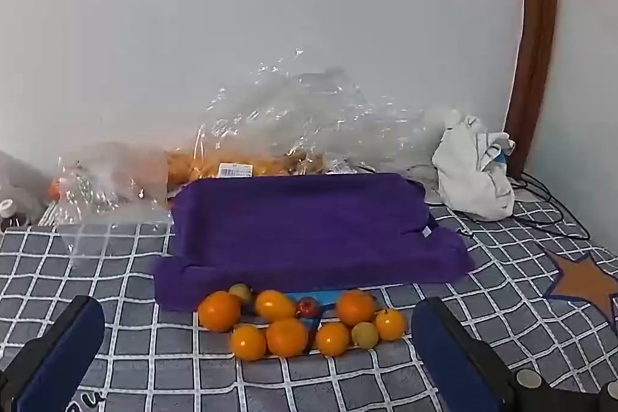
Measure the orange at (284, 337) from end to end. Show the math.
Actual span: about 3.9 cm
Endpoints: (265, 337), (308, 337)
Apparent span = 308 - 265 = 43 px
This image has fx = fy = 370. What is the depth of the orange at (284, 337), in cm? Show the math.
Depth = focal length * actual span / apparent span = 370 * 3.9 / 43 = 33.6 cm
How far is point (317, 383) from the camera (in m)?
0.300
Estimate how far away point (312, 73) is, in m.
0.633
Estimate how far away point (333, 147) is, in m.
0.635
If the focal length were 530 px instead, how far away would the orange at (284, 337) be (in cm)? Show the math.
Depth = focal length * actual span / apparent span = 530 * 3.9 / 43 = 48.1 cm
